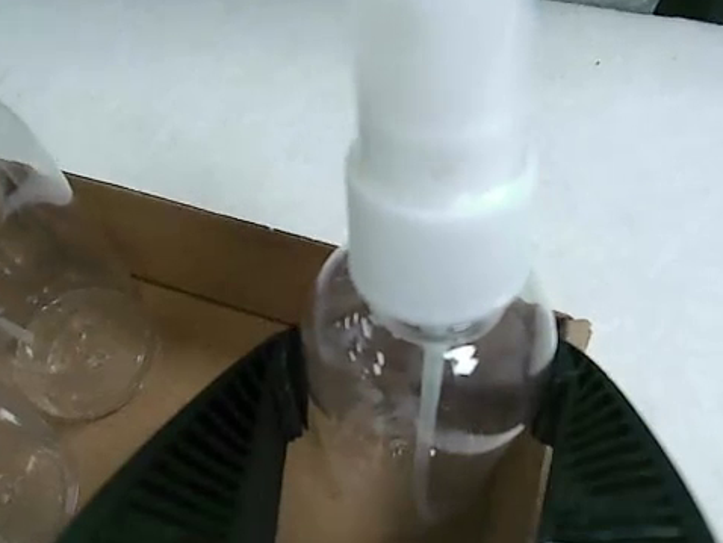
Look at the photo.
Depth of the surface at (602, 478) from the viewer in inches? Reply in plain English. In camera coordinates, the surface at (602, 478) has a depth of 4 inches.
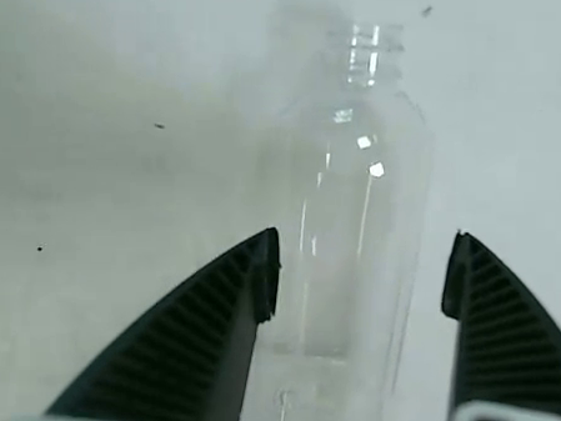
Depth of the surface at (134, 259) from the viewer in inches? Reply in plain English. In camera coordinates, the surface at (134, 259) has a depth of 7 inches.
